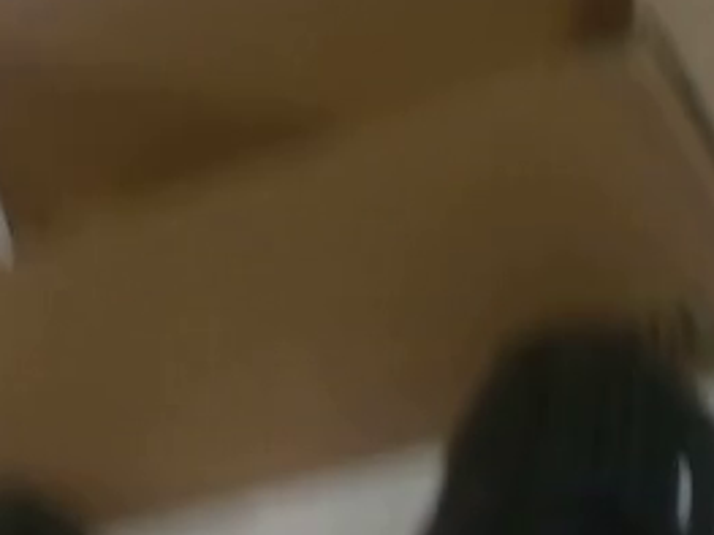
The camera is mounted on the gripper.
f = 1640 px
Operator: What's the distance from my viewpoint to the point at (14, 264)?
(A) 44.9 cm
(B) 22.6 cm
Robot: A
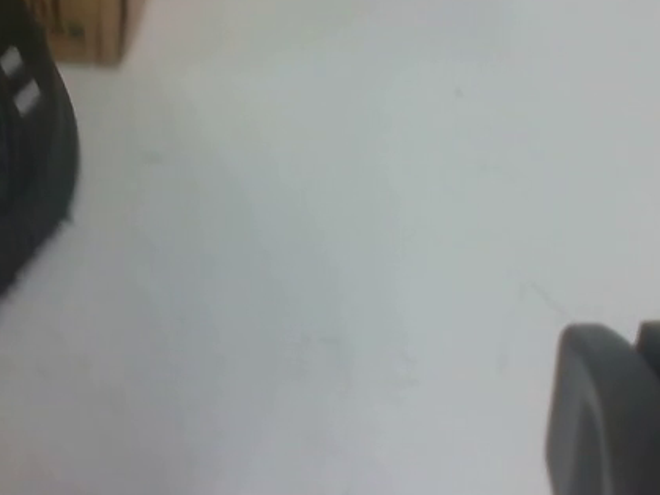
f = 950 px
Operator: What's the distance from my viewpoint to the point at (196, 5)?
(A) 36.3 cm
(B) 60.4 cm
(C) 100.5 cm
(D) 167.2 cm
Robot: A
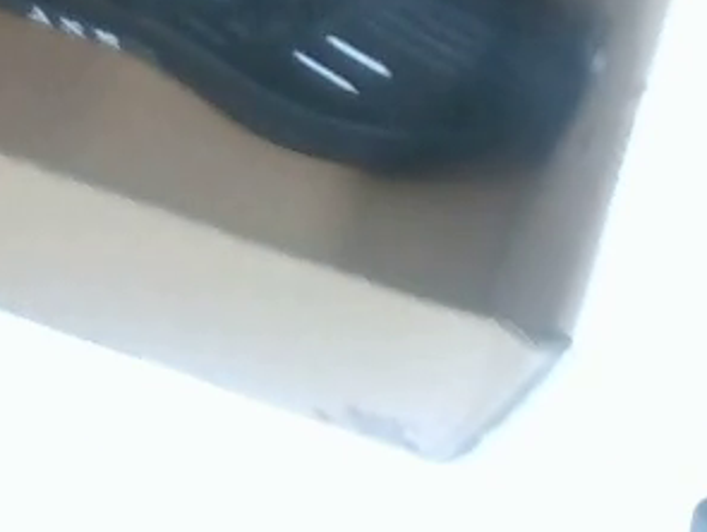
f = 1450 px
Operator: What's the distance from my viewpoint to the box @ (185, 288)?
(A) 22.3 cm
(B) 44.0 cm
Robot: B
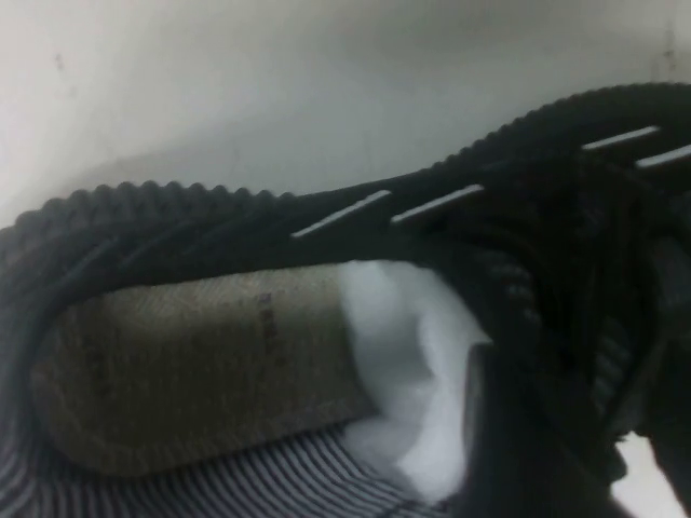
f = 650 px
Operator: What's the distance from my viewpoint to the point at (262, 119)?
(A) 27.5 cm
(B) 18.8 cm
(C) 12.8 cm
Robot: B
